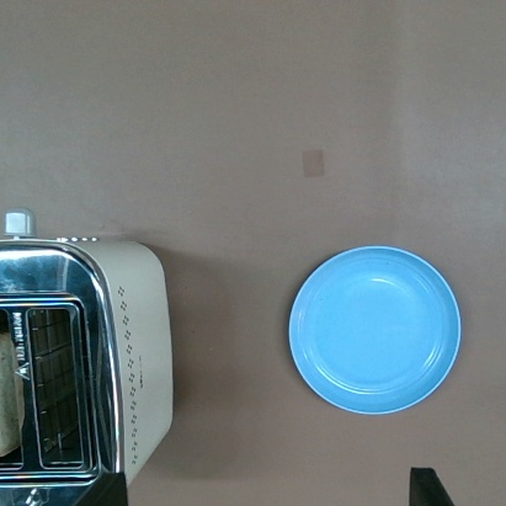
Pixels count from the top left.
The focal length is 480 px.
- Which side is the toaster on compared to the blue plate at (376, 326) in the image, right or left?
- Left
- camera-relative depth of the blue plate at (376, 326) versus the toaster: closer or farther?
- Farther
